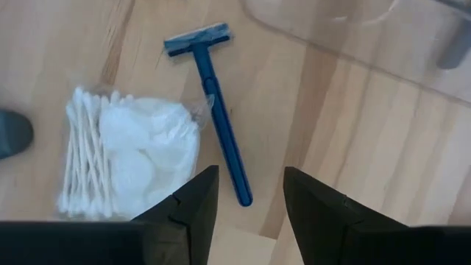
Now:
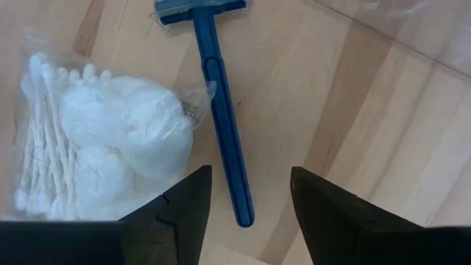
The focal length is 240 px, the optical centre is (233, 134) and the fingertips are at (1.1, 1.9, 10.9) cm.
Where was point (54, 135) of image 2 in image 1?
[92, 146]
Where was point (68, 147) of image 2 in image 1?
[103, 154]
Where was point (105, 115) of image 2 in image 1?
[134, 126]
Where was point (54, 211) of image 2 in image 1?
[94, 208]
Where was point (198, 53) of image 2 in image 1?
[198, 75]
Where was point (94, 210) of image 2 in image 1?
[128, 202]
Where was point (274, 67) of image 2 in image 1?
[255, 80]
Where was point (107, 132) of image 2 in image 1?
[136, 138]
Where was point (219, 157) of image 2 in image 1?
[220, 150]
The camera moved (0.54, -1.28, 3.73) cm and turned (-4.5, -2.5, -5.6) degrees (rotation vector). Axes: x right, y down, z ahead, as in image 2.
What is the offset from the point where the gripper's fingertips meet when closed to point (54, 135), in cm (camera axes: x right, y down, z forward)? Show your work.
Match in image 1: (92, 146)
Lens distortion: small
Without the rotation = (92, 146) rotated by (4.5, 2.5, 5.6) degrees = (106, 114)
Disparity in x = 106 - 54 = 52 px
Pixels from centre = 106 - 233 = -127 px
Depth = (focal length * move right - pixels from centre * move ahead) / disparity = (240 * 0.54 - (-127) * 3.73) / 52 = (129.6 - (-473.71)) / 52 = 603.31 / 52 = 11.6 cm
Right of the camera = (x - centre x) * depth / focal length = (54 - 233) * 11.6 / 240 = -8.7 cm
Down from the camera = (y - centre y) * depth / focal length = (135 - 134) * 11.6 / 240 = 0.0 cm
Offset = (right, down, depth) - fingertips = (-8.7, 0.0, 11.6) - (1.1, 1.9, 10.9) = (-9.8, -1.9, 0.7) cm
Between the fingers? no
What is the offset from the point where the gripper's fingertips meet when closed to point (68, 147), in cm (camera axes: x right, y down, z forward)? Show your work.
Match in image 1: (103, 154)
Lens distortion: small
Without the rotation = (103, 154) rotated by (4.5, 2.5, 5.6) degrees = (116, 123)
Disparity in x = 116 - 68 = 48 px
Pixels from centre = 116 - 233 = -117 px
Depth = (focal length * move right - pixels from centre * move ahead) / disparity = (240 * 0.54 - (-117) * 3.73) / 48 = (129.6 - (-436.41)) / 48 = 566.01 / 48 = 11.8 cm
Right of the camera = (x - centre x) * depth / focal length = (68 - 233) * 11.8 / 240 = -8.1 cm
Down from the camera = (y - centre y) * depth / focal length = (147 - 134) * 11.8 / 240 = 0.6 cm
Offset = (right, down, depth) - fingertips = (-8.1, 0.6, 11.8) - (1.1, 1.9, 10.9) = (-9.2, -1.3, 0.9) cm
Between the fingers? no
